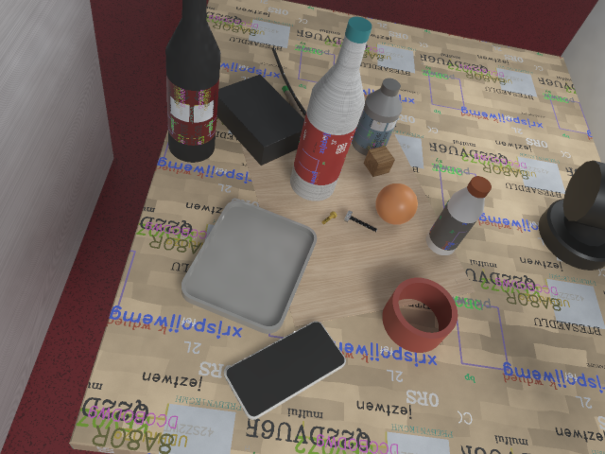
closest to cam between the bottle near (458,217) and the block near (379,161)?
The bottle is closer to the camera.
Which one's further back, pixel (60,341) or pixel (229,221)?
Probably pixel (60,341).
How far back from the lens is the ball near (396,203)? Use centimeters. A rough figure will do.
I'd estimate 82 cm.
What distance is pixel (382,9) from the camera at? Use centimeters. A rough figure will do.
The depth is 244 cm.
